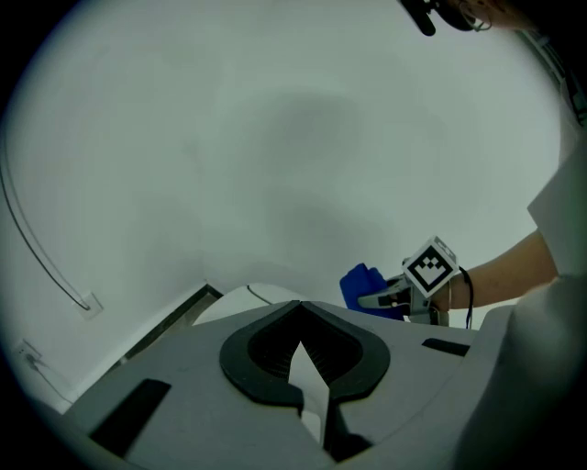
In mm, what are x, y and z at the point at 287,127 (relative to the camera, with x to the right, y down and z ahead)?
(-30, -345, 380)

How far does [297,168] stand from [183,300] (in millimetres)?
896

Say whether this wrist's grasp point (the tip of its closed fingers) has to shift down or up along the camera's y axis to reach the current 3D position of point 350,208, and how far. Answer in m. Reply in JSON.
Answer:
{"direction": "up", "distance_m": 0.132}

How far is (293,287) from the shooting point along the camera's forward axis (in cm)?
57.8

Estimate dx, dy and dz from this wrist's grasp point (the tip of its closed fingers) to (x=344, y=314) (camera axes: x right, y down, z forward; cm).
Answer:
(2.4, 0.1, -2.6)

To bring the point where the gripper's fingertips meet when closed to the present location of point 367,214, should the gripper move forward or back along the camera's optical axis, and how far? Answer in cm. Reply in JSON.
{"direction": "forward", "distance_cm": 28.8}

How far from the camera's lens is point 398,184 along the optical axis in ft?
1.114

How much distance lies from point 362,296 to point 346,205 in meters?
0.271

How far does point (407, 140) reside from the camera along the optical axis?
0.944ft

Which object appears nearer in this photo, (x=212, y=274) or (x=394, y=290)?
(x=394, y=290)

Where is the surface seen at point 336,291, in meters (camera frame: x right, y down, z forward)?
(0.159, 0.231, 0.524)

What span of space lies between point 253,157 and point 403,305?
58.8 centimetres

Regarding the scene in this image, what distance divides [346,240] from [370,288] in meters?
0.219

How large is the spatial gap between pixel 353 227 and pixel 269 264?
1.210 ft

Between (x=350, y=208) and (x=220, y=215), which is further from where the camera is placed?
(x=220, y=215)

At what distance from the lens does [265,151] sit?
42.8 cm

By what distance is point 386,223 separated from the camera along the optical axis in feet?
1.270

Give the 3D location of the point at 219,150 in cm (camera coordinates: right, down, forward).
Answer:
(-31.2, -34.0, 46.7)

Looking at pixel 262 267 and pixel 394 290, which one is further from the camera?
pixel 262 267

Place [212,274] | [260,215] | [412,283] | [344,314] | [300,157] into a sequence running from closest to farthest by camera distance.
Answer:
[344,314]
[412,283]
[300,157]
[260,215]
[212,274]

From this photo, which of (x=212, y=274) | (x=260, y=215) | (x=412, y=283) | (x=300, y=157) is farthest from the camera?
(x=212, y=274)

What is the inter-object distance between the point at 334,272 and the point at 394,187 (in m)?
0.350

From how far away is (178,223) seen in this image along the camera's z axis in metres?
0.501

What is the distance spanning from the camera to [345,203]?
1.343 ft

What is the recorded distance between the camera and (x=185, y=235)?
1.832ft

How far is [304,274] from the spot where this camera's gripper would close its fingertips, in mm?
441

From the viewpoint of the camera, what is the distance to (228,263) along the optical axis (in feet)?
2.136
